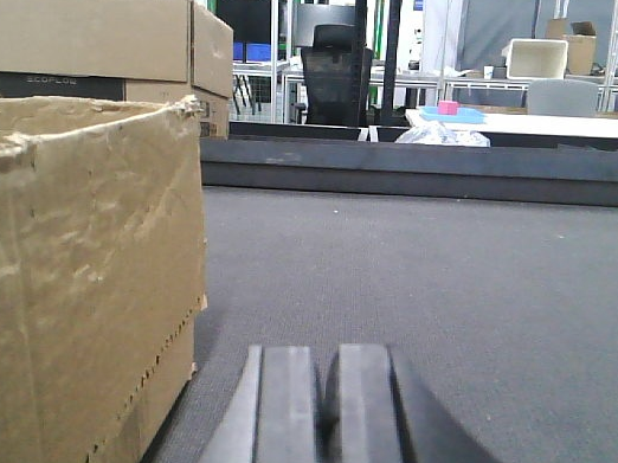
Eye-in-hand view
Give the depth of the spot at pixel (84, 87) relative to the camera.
99.4 centimetres
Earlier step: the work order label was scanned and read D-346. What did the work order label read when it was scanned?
The work order label read D-346.
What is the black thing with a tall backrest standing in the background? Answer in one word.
Chair
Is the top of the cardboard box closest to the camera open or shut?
It is open
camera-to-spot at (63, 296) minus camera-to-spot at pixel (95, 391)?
-3.7 centimetres
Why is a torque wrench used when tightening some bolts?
It lets you tighten a bolt to a set torque, so it is neither too loose nor overtightened.
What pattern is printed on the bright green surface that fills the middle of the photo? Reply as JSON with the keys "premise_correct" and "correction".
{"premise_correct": false, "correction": "The surface in the middle is plain dark grey, not bright green, and has no printed pattern."}
